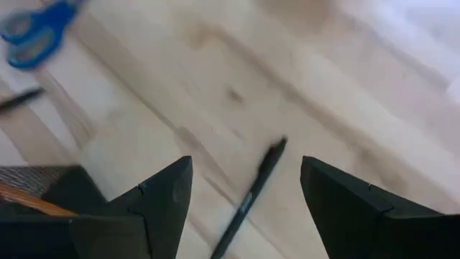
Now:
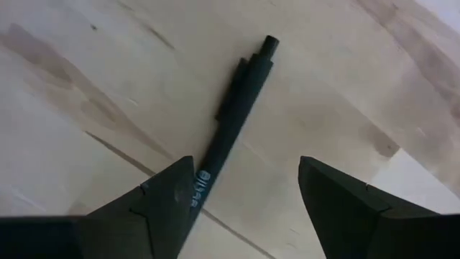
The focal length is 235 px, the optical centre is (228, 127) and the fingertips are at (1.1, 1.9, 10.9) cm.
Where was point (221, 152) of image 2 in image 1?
[259, 184]
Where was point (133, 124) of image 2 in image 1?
[222, 169]
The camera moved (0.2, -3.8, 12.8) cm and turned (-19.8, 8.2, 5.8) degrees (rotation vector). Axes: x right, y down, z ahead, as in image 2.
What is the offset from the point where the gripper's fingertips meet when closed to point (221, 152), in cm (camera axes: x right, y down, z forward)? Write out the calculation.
Match in image 1: (259, 184)
Lens distortion: small
Corrected for the turn = (259, 184) rotated by (19.8, -8.2, -5.8) degrees = (226, 100)
Parallax in y = 100 - 152 = -52 px
Pixels from centre = 100 - 127 = -27 px
Depth = (focal length * move down - pixels from centre * move ahead) / parallax = (235 * (-3.8) - (-27) * 12.8) / (-52) = (-893 - (-345.6)) / (-52) = -547.4 / (-52) = 10.5 cm
Right of the camera = (x - centre x) * depth / focal length = (221 - 228) * 10.5 / 235 = -0.3 cm
Down from the camera = (y - centre y) * depth / focal length = (152 - 127) * 10.5 / 235 = 1.1 cm
From the fingertips = (right, down, depth) - fingertips = (-0.3, 1.1, 10.5) - (1.1, 1.9, 10.9) = (-1.4, -0.8, -0.4) cm
Between the fingers? yes
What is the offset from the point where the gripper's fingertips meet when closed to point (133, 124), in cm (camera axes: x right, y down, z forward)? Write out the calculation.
Match in image 1: (222, 169)
Lens distortion: small
Corrected for the turn = (222, 169) rotated by (19.8, -8.2, -5.8) degrees = (188, 89)
Parallax in x = 188 - 133 = 55 px
Pixels from centre = 188 - 228 = -40 px
Depth = (focal length * move right - pixels from centre * move ahead) / parallax = (235 * 0.2 - (-40) * 12.8) / 55 = (47 - (-512)) / 55 = 559 / 55 = 10.2 cm
Right of the camera = (x - centre x) * depth / focal length = (133 - 228) * 10.2 / 235 = -4.1 cm
Down from the camera = (y - centre y) * depth / focal length = (124 - 127) * 10.2 / 235 = -0.1 cm
From the fingertips = (right, down, depth) - fingertips = (-4.1, -0.1, 10.2) - (1.1, 1.9, 10.9) = (-5.2, -2.0, -0.7) cm
Between the fingers? no
